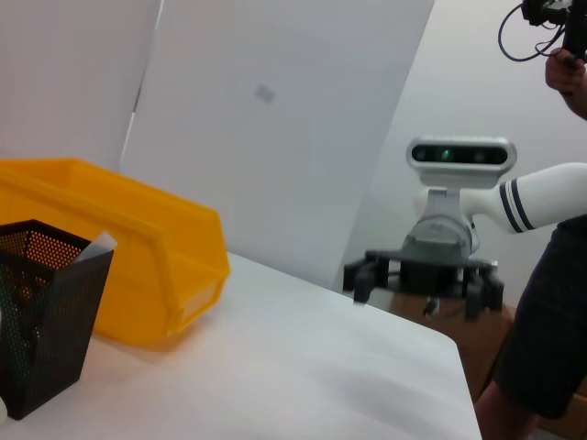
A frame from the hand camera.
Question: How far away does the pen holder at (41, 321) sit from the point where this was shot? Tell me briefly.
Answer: Estimated at 355 millimeters.

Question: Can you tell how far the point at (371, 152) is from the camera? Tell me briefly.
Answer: Depth: 865 millimeters.

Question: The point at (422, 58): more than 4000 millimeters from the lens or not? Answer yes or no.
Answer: no

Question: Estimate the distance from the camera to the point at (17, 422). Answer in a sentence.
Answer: I'd say 368 millimeters.

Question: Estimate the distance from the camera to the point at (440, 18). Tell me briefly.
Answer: Looks like 2298 millimeters.

